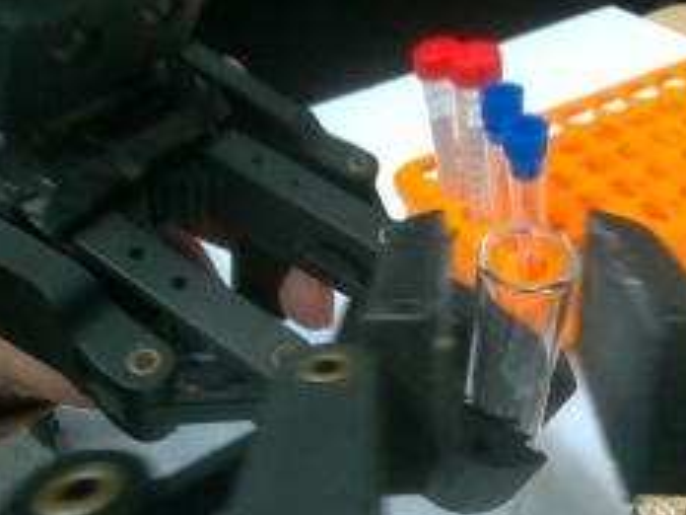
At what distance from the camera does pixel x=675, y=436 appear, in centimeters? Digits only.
7.6

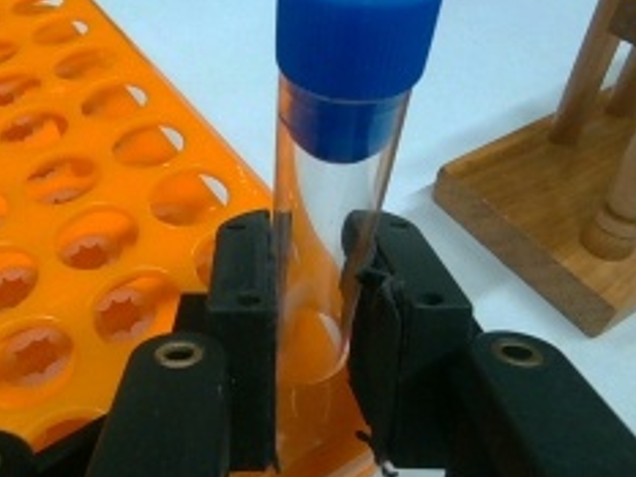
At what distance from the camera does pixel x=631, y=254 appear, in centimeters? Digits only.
17.5

